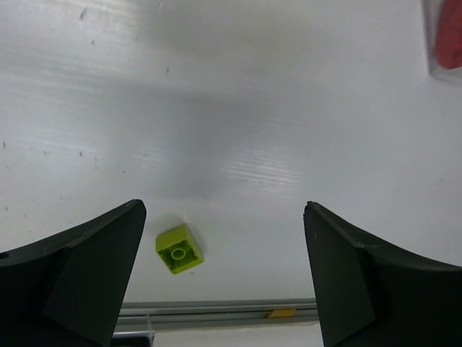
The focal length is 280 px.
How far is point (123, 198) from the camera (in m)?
0.250
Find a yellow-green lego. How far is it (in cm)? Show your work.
Pixel: (177, 249)
Opposite edges: (167, 231), (188, 268)
Span in the image = sqrt((188 - 167)^2 + (268 - 231)^2) = 43 px
Real span: about 4.2 cm
Distance = focal length * real span / span in the image = 280 * 4.2 / 43 = 27.3 cm
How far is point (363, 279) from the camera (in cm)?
7.6
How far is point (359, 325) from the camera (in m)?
0.079
